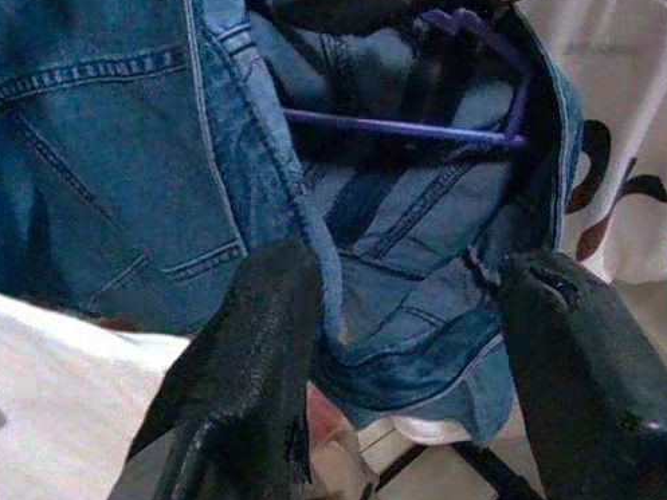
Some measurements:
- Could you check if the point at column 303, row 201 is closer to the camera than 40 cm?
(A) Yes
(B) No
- A
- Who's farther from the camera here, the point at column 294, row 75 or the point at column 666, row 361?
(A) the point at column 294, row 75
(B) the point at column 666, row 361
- A
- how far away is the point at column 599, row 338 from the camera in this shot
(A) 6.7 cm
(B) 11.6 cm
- A
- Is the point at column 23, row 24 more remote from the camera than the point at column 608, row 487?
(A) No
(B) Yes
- B
